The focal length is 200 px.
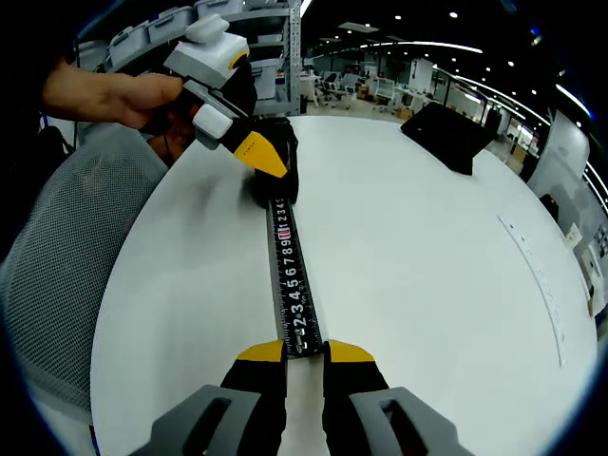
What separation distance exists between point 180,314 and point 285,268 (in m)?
0.10

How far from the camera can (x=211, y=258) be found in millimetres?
171

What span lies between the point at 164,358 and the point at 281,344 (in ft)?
0.34

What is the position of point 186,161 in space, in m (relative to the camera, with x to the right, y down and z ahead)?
(-0.226, -0.149, 0.308)

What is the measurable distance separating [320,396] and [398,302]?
9.6cm

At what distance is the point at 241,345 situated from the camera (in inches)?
4.87

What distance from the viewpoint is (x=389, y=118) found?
2.89 metres

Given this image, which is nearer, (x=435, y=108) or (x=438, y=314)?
(x=438, y=314)

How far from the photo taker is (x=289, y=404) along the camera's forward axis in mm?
98

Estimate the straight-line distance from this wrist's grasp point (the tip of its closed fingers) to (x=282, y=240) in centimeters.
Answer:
7.8

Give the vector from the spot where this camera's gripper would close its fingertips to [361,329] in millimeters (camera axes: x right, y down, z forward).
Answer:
(36, 3, 10)

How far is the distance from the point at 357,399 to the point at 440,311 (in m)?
0.14

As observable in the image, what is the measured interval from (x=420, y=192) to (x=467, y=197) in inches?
4.72

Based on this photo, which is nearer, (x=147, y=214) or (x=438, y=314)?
(x=438, y=314)

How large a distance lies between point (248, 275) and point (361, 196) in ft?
0.53

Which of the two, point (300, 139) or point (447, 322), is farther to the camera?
point (300, 139)

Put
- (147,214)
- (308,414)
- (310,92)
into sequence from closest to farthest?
(308,414)
(147,214)
(310,92)

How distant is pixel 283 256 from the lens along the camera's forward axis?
0.506ft

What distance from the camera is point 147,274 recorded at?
15.4 centimetres

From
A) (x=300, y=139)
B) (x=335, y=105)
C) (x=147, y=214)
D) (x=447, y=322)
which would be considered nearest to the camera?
(x=447, y=322)

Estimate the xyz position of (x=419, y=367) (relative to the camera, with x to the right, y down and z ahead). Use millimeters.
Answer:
(85, 95, 112)

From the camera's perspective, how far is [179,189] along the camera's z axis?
0.809 ft

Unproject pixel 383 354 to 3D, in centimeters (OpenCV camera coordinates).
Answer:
(5.5, 8.2, 12.1)

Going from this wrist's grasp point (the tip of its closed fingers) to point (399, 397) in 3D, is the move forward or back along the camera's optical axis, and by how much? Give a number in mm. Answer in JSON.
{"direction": "back", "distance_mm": 77}

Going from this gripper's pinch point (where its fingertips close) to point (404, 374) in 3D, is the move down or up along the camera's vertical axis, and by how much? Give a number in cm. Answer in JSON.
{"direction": "down", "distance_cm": 3.5}

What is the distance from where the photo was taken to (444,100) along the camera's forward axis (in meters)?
3.16

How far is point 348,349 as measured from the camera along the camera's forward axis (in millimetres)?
92
